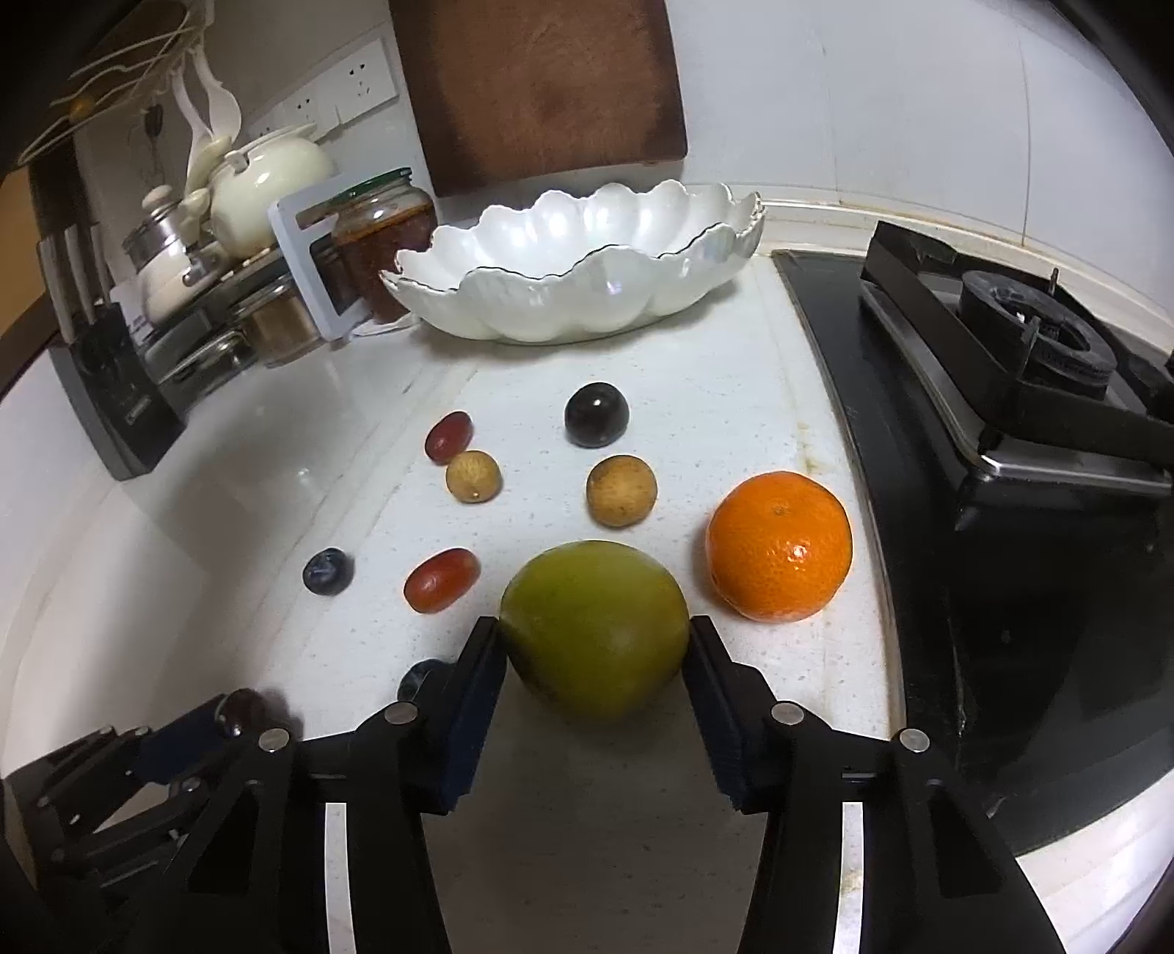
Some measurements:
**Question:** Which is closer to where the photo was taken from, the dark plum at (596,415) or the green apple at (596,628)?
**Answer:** green apple

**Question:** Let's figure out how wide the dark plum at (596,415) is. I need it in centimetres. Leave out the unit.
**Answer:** 2.8

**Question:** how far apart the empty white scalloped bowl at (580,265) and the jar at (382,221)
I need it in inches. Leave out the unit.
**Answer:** 9.8

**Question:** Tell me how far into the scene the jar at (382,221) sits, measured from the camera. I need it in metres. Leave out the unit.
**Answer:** 0.306

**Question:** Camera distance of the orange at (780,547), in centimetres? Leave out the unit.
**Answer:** 11.2

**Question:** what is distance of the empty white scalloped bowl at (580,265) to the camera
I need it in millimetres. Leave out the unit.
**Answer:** 193

